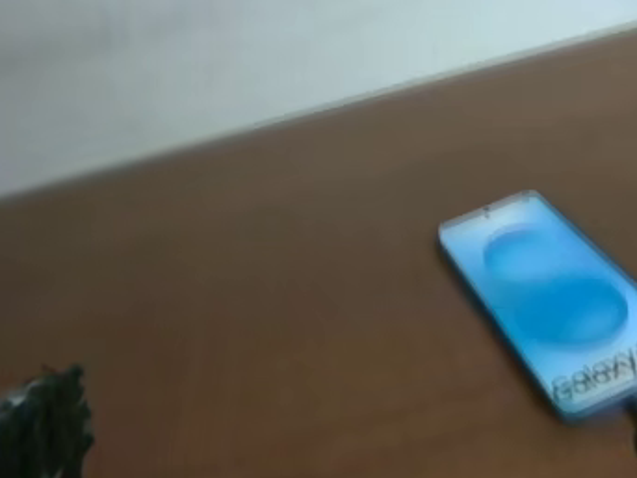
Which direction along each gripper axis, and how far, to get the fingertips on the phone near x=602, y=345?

0.111 m to the right / 0.120 m down / 0.160 m forward

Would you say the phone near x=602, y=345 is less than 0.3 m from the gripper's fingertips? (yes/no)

yes

